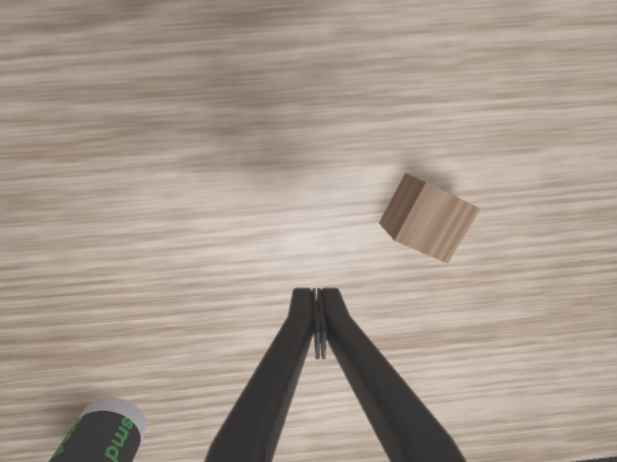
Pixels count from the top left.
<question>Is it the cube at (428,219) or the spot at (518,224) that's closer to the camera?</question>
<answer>cube at (428,219)</answer>
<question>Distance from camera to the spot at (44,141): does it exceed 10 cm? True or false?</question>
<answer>true</answer>
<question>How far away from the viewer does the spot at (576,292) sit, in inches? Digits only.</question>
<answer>12.3</answer>
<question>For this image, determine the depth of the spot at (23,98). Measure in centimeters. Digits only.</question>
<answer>24.2</answer>
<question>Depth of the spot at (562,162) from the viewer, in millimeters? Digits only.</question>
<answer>277</answer>
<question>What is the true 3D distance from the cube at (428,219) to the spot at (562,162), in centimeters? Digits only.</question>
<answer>12.8</answer>
